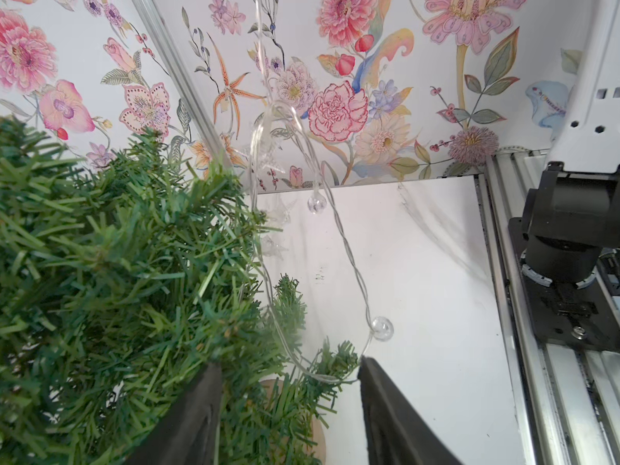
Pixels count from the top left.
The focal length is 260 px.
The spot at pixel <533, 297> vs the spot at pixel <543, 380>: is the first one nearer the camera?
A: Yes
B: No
B
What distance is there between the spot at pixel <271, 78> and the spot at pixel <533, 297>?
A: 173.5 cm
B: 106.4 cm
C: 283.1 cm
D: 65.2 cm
D
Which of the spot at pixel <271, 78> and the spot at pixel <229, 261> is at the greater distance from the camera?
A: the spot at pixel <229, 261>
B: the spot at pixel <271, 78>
B
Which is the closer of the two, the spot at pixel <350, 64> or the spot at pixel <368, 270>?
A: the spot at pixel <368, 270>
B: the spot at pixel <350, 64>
A
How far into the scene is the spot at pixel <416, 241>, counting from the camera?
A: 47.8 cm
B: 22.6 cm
A
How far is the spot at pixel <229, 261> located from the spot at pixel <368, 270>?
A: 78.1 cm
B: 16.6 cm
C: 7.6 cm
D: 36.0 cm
D
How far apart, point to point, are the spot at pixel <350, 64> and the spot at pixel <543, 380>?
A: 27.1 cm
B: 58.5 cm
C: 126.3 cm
B
